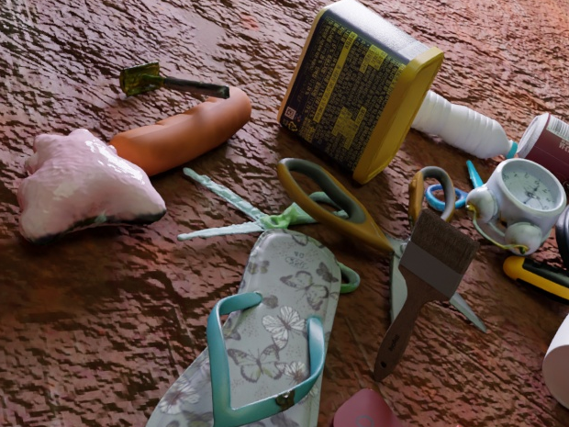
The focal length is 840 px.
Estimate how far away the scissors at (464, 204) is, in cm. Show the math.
Opposite edges: (466, 160), (527, 253)
Physical size parallel to the image plane: about 11.2 cm
Size in pixels = sqrt((527 - 466)^2 + (253 - 160)^2) = 111 px
Depth = focal length * physical size / size in pixels = 840 * 11.2 / 111 = 84.8 cm
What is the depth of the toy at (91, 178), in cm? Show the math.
Opposite edges: (18, 200), (164, 200)
Physical size parallel to the image plane: about 10.3 cm
Size in pixels = 164 - 18 = 146 px
Depth = focal length * physical size / size in pixels = 840 * 10.3 / 146 = 59.3 cm
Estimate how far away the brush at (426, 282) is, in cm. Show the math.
Opposite edges: (453, 225), (375, 380)
Physical size parallel to the image plane: about 11.9 cm
Size in pixels = sqrt((453 - 375)^2 + (380 - 225)^2) = 174 px
Depth = focal length * physical size / size in pixels = 840 * 11.9 / 174 = 57.4 cm
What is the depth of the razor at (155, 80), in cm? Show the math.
Opposite edges: (119, 83), (229, 87)
Physical size parallel to the image plane: about 9.3 cm
Size in pixels = sqrt((229 - 119)^2 + (87 - 83)^2) = 110 px
Depth = focal length * physical size / size in pixels = 840 * 9.3 / 110 = 71.0 cm
